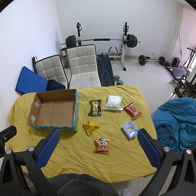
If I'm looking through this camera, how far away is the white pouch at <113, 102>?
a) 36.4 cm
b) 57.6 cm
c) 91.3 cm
b) 57.6 cm
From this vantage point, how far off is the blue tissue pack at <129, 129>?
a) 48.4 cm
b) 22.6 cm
a) 48.4 cm
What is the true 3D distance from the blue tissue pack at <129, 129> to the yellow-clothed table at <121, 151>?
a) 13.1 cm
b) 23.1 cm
a) 13.1 cm
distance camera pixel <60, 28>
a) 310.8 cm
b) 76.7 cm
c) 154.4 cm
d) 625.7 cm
c) 154.4 cm
